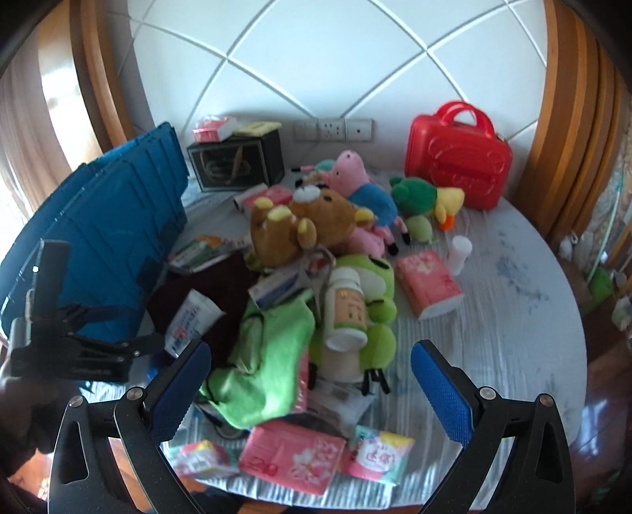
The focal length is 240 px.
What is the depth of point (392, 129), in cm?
64.4
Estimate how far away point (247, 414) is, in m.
0.25
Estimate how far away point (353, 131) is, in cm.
66.9
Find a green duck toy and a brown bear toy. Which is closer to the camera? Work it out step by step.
Green duck toy: at (427, 197), depth: about 49.9 cm
Brown bear toy: at (311, 225), depth: about 31.3 cm
Comparison: 31.3 < 49.9
Answer: brown bear toy
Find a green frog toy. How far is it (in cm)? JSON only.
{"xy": [379, 276], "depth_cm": 35.4}
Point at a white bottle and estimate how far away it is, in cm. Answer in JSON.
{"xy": [345, 312], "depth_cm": 27.3}
